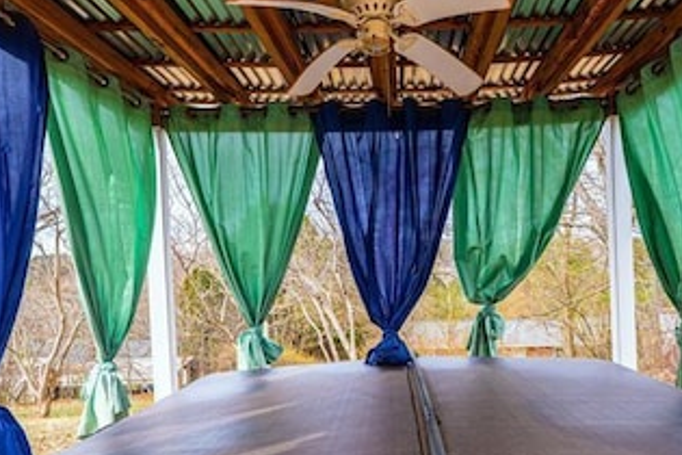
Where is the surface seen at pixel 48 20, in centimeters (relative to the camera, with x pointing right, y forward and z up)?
(-138, 289, 98)

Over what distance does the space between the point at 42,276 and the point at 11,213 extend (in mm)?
2846

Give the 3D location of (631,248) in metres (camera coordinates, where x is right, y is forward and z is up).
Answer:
(2.19, 3.71, -0.16)

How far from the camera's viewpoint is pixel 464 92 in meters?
2.81

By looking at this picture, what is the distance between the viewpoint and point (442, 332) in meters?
5.05

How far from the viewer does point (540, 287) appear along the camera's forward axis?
5044mm

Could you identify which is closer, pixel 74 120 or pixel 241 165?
pixel 74 120

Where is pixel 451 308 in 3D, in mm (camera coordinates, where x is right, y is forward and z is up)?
(1111, 5010, -808)

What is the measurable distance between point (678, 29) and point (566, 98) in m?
1.09

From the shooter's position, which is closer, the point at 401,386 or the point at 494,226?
the point at 401,386

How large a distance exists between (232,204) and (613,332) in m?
2.97

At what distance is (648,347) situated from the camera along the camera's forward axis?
4.25m

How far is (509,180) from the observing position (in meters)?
3.82

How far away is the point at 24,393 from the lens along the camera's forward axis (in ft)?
15.8

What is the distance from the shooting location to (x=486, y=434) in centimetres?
152

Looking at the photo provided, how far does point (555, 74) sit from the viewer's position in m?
3.35

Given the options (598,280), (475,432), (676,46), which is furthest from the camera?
(598,280)

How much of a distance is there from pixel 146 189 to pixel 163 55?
0.90 metres

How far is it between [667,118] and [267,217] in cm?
274

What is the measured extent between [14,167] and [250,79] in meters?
1.58

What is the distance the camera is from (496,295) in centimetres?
371

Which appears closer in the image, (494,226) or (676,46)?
(676,46)

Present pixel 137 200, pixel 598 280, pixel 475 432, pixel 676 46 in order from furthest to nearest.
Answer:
1. pixel 598 280
2. pixel 137 200
3. pixel 676 46
4. pixel 475 432
